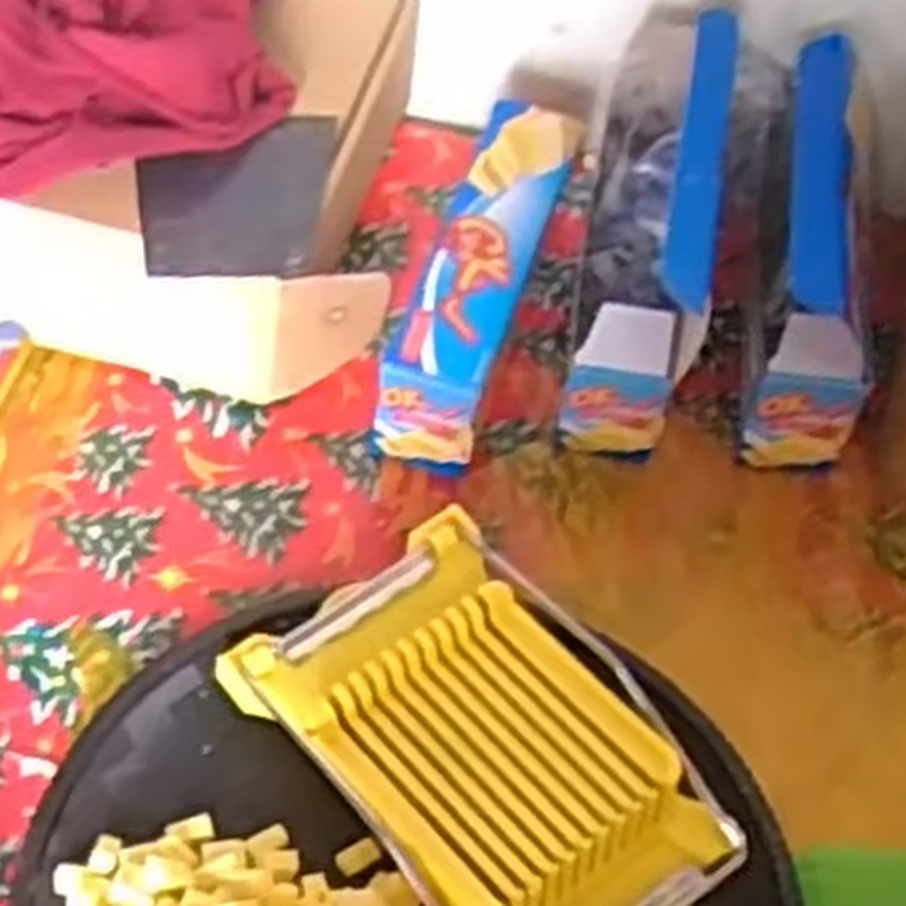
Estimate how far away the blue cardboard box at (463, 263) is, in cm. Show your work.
Edges: (529, 105), (405, 460)
Real span ≈ 17.9 cm
Span in the image = √((529 − 405)² + (460 − 105)²) = 376 px
Focal length ≈ 1480 px
Distance = focal length × real span ÷ span in the image = 1480 × 17.9 ÷ 376 = 70.5 cm
